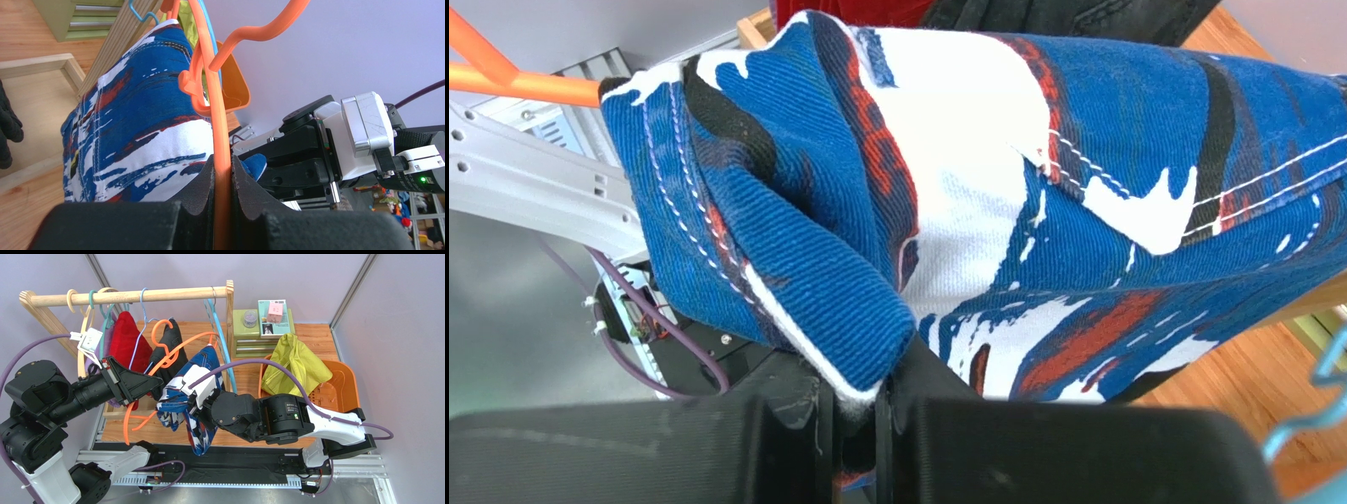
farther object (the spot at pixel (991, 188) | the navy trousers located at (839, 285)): the spot at pixel (991, 188)
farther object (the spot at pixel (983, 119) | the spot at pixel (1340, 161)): the spot at pixel (1340, 161)
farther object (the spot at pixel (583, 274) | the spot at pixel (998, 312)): the spot at pixel (583, 274)
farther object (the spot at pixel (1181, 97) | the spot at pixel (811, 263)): the spot at pixel (1181, 97)
